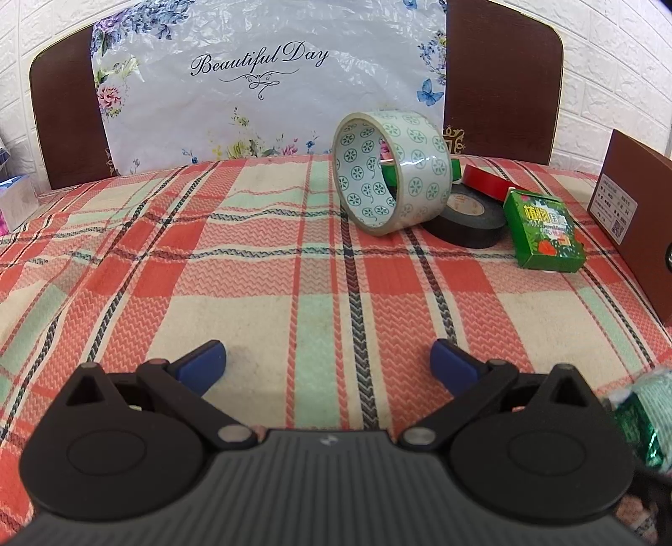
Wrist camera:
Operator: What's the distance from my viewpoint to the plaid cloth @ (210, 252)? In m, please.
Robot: 0.195m
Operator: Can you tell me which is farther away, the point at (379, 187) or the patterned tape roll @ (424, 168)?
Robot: the point at (379, 187)
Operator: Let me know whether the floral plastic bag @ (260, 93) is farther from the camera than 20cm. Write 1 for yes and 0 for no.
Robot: 1
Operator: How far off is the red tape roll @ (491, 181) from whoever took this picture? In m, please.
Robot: 0.223m
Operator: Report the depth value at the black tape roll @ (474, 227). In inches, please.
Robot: 7.7in
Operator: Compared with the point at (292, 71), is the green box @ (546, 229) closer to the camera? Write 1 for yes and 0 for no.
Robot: 1
